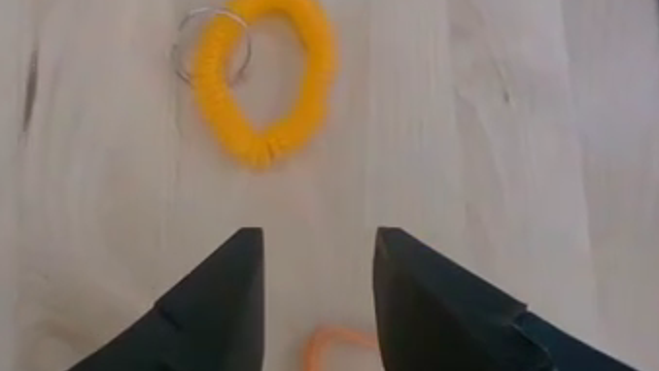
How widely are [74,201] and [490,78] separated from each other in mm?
144

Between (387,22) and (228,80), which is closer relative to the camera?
(228,80)

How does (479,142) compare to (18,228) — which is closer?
(18,228)

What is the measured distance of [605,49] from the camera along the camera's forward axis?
243 millimetres

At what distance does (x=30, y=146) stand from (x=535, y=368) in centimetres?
15.2

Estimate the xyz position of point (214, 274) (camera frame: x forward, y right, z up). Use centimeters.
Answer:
(8.4, -1.5, -1.2)

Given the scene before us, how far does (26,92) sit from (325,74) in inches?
3.58

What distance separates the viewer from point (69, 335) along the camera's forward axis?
0.170m

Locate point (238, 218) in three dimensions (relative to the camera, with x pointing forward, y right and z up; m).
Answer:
(0.189, -0.028, -0.010)

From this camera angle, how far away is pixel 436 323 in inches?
3.13

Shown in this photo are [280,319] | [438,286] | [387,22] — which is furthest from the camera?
[387,22]

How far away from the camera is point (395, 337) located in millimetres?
95

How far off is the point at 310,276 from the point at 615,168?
0.121m

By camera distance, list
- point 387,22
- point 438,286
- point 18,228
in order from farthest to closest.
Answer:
1. point 387,22
2. point 18,228
3. point 438,286

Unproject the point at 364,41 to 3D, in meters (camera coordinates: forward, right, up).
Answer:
(0.209, 0.011, 0.048)

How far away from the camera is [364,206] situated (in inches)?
8.00

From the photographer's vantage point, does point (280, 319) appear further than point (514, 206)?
No

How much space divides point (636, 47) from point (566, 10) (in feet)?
0.105

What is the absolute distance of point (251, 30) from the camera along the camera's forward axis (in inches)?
7.71

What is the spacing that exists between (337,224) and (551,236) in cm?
7.7

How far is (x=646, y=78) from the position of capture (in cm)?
24.7

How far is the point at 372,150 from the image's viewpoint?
20.6cm

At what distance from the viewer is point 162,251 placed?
18.1 cm
